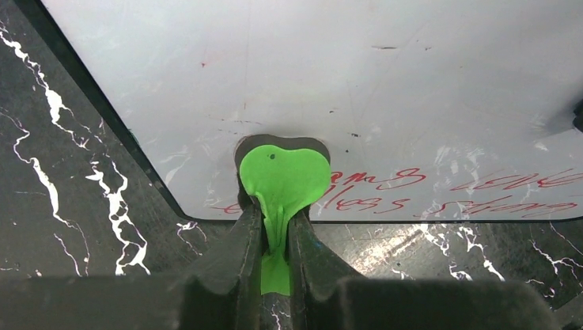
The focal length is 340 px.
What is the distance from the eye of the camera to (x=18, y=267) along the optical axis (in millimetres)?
250

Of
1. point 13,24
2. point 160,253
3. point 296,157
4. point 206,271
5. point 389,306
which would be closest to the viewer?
point 389,306

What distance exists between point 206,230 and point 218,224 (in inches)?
0.43

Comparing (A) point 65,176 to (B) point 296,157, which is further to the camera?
(A) point 65,176

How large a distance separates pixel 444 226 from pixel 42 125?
12.94 inches

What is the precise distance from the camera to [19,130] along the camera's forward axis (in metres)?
0.265

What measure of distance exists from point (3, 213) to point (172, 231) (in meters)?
0.134

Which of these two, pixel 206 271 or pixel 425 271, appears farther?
pixel 425 271

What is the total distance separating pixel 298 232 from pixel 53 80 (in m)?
0.272

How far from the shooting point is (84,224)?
257 mm

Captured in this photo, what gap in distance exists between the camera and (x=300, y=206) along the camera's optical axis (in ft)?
0.411

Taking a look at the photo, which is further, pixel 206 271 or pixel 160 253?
pixel 160 253

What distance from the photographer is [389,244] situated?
26.3 cm

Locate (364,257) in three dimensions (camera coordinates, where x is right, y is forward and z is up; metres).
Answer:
(0.055, 0.261, -0.071)

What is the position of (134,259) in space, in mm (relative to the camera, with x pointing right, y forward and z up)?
(-120, 254, -72)

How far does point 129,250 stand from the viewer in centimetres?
25.5

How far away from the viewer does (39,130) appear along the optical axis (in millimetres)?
266

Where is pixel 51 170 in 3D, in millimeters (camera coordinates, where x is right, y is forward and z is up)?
(-190, 262, -4)

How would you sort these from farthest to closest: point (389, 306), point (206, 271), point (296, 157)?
1. point (296, 157)
2. point (206, 271)
3. point (389, 306)

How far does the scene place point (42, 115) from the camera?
267mm

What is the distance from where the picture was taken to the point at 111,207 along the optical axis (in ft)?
0.850

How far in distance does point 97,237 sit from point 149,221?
0.042 meters

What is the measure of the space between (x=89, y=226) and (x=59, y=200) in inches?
1.27
